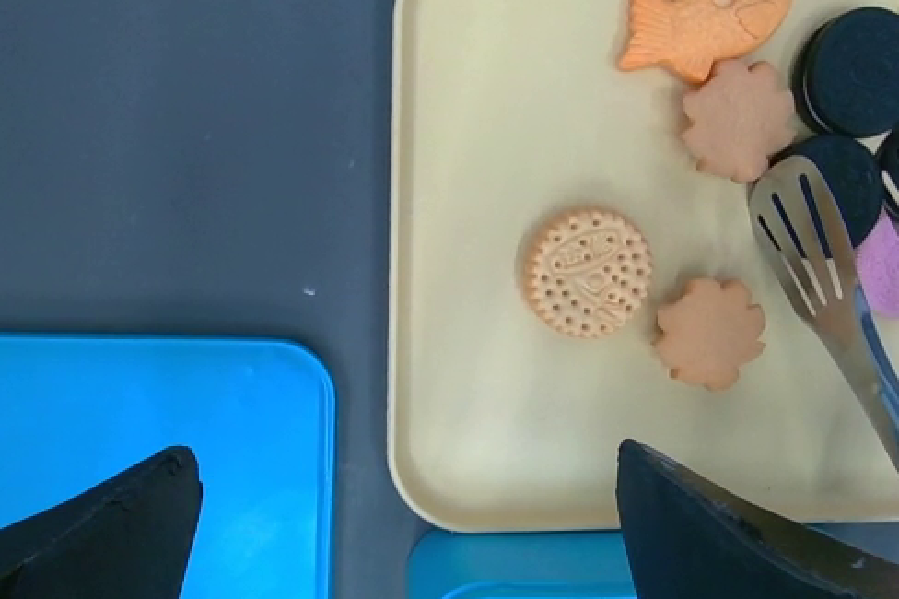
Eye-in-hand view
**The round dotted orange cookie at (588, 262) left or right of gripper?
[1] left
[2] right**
2

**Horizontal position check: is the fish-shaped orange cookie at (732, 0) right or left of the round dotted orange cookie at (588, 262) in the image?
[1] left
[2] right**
2

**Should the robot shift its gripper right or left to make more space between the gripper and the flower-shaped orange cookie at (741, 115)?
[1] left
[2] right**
1

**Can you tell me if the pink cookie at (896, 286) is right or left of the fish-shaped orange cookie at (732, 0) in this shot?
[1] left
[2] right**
2

